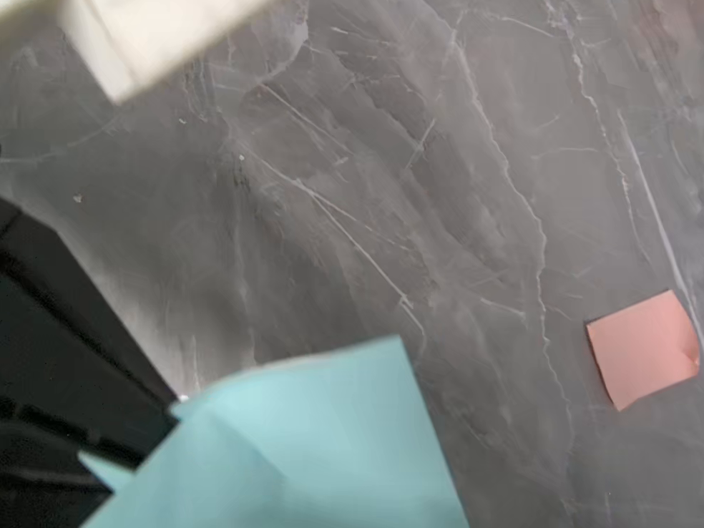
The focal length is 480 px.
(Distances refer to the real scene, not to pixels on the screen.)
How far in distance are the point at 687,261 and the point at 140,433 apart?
37.7cm

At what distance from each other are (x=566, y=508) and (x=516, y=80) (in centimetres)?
25.6

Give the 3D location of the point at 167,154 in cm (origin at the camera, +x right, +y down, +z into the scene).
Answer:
(-10.8, -5.9, 27.4)

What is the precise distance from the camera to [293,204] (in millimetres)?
289

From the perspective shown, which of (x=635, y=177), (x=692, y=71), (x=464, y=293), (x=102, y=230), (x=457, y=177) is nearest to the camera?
(x=102, y=230)

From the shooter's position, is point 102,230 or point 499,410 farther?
point 499,410

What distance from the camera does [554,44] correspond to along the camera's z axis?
0.38 meters

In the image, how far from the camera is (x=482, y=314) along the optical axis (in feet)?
1.00

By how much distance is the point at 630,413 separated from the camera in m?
0.31

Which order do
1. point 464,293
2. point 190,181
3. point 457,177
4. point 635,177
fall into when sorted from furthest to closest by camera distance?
point 635,177 > point 457,177 > point 464,293 > point 190,181

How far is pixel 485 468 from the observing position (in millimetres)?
278

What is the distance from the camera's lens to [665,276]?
35.0cm

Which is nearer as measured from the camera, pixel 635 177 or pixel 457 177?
pixel 457 177

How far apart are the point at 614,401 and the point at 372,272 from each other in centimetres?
16.4

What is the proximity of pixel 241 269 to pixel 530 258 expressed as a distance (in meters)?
0.18

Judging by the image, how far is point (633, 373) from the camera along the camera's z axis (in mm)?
321

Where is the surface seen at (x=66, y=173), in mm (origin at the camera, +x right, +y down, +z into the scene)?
(-160, -47, 254)

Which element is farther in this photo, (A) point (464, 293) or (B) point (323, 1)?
(B) point (323, 1)

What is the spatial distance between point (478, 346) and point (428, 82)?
0.534 ft

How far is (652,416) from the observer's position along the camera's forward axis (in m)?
0.32

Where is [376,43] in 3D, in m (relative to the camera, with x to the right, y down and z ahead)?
(0.012, -0.131, 0.336)

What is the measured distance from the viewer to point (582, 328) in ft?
1.06

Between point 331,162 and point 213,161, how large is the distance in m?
0.07
